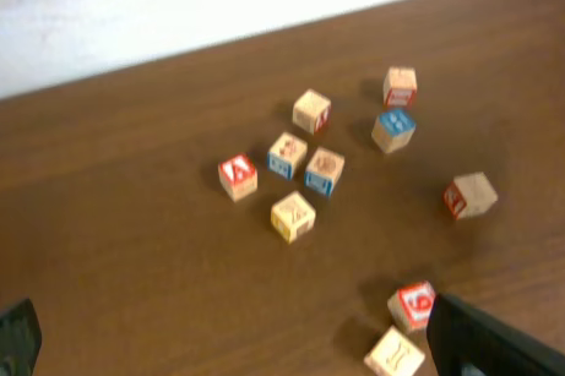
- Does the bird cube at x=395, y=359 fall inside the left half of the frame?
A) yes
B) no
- B
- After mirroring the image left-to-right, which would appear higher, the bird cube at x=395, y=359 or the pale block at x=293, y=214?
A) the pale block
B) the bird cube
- A
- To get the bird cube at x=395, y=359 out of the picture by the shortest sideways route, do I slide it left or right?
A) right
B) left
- A
